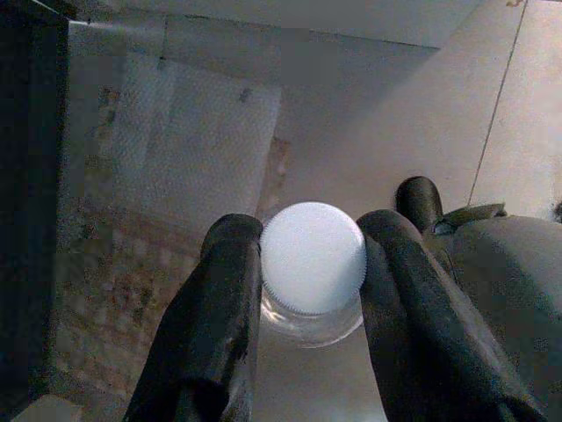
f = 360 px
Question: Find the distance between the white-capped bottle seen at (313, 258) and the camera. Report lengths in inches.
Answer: 3 inches

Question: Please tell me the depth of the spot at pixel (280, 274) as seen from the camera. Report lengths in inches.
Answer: 3 inches

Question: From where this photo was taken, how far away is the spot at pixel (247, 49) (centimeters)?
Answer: 60 centimeters

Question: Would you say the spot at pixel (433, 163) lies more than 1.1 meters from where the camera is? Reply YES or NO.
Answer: NO

